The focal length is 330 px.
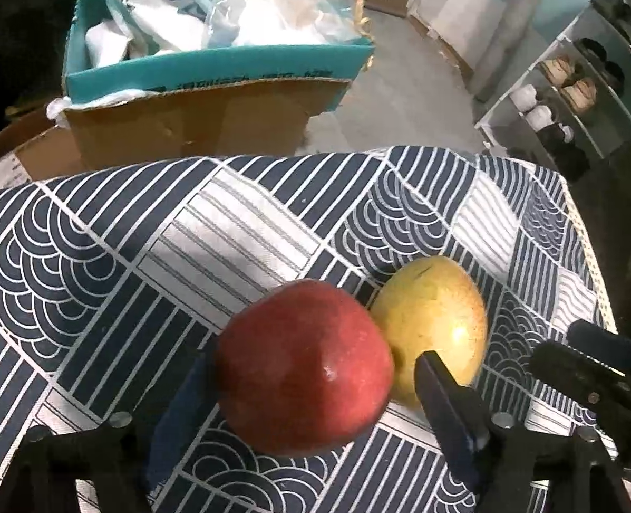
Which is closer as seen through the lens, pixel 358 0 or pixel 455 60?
pixel 358 0

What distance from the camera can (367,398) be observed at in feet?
0.328

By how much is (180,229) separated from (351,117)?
772 mm

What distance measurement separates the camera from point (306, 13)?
30.6 cm

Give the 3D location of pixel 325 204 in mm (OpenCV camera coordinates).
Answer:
(6, -30, 183)

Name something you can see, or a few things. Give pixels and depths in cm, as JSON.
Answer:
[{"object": "red apple", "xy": [304, 364], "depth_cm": 9.4}, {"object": "yellow mango", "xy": [436, 323], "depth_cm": 13.0}, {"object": "teal box", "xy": [219, 64], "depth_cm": 26.6}, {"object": "navy-and-white patterned cloth", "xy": [113, 281], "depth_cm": 13.6}]

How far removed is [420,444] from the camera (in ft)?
0.555

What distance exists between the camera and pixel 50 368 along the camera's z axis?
4.26 inches

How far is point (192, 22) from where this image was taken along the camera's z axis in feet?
0.894

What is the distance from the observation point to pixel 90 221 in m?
0.133

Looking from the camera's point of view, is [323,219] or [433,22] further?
[433,22]

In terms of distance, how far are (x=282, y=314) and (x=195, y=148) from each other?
336 millimetres

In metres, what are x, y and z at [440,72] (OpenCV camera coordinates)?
(0.539, -0.796, 1.159)

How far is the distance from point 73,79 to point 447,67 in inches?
58.71

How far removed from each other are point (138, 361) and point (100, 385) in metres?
0.024

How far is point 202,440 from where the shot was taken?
130 mm

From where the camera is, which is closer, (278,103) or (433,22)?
(278,103)

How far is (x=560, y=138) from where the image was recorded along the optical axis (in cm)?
74.7
